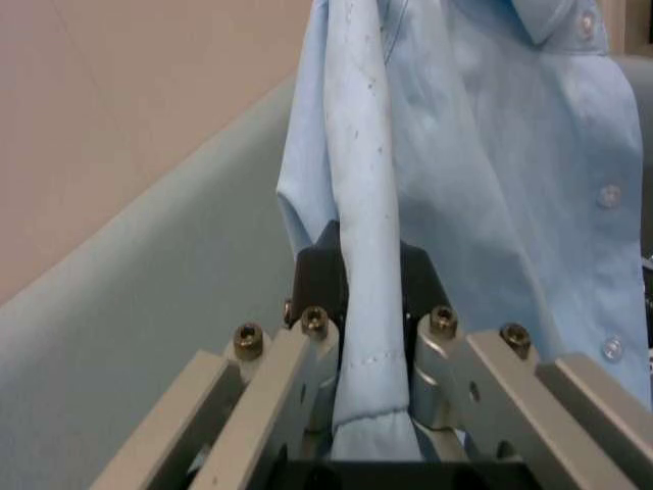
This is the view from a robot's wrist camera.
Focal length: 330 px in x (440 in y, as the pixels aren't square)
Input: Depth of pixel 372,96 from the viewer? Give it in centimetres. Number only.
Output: 12.6
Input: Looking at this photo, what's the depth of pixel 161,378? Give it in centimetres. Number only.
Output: 44.7
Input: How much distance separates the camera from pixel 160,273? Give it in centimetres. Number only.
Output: 44.9
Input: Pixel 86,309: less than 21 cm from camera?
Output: No.
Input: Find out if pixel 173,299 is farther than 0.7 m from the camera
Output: No.
